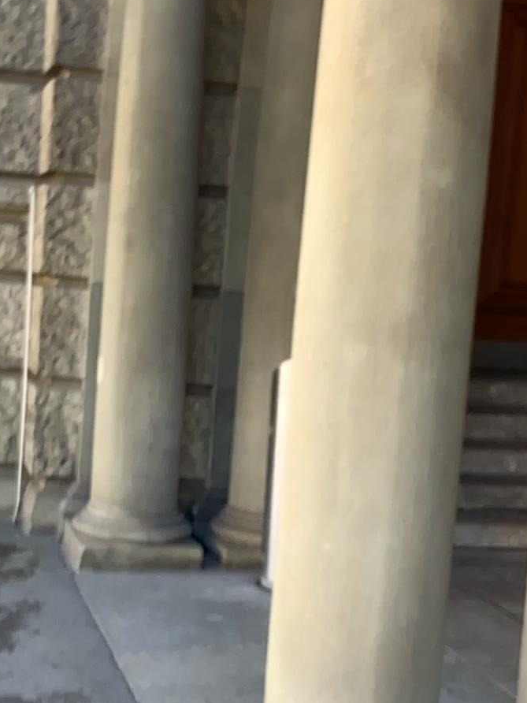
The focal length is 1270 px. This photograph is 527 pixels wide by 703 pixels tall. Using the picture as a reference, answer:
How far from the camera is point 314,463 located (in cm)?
292

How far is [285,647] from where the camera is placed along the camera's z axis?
9.88 ft

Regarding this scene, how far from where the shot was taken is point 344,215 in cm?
287

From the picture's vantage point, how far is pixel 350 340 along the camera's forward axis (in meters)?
2.86

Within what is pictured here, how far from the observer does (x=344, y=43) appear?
285 cm

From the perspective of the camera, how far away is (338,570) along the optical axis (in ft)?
9.48

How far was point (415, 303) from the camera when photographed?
288 cm

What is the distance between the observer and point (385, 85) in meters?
2.84
